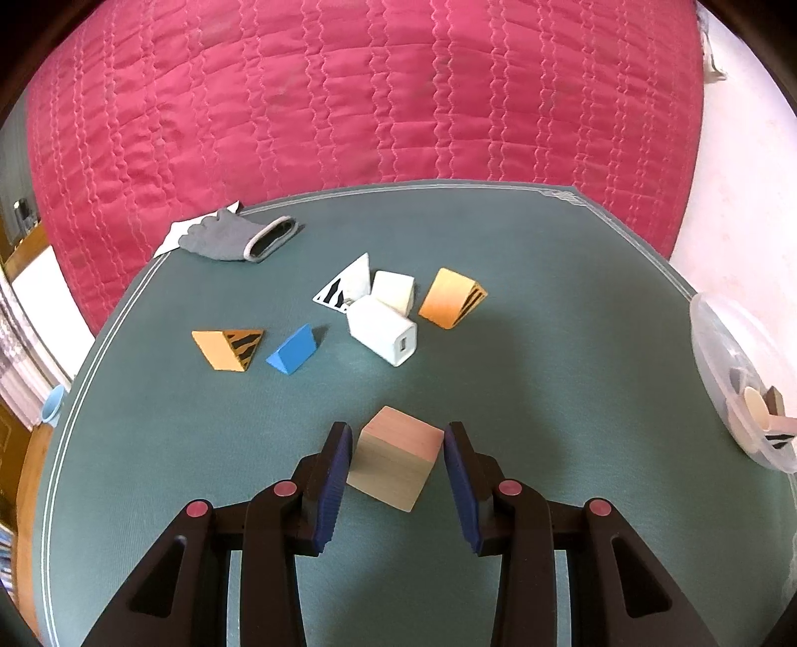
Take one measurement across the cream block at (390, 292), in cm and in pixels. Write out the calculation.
Real span ≈ 3.3 cm
Opposite edges: (371, 289), (414, 297)
Span in pixels = √((414 − 371)² + (297 − 289)²) = 44 px
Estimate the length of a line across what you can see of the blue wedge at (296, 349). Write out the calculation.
Real span ≈ 3.4 cm
Opposite edges: (276, 369), (313, 334)
Span in pixels = √((313 − 276)² + (369 − 334)²) = 51 px
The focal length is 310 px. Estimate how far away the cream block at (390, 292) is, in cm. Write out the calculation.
Depth = focal length × real span / span in pixels = 310 × 3.3 / 44 = 23.2 cm
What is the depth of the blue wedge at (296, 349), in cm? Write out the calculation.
Depth = focal length × real span / span in pixels = 310 × 3.4 / 51 = 20.7 cm
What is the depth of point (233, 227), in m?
0.34
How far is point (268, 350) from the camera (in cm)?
21.6
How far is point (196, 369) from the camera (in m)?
0.20
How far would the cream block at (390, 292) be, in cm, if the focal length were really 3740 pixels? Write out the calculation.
Depth = focal length × real span / span in pixels = 3740 × 3.3 / 44 = 280.5 cm
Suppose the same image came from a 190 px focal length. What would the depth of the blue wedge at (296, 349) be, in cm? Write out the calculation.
Depth = focal length × real span / span in pixels = 190 × 3.4 / 51 = 12.7 cm
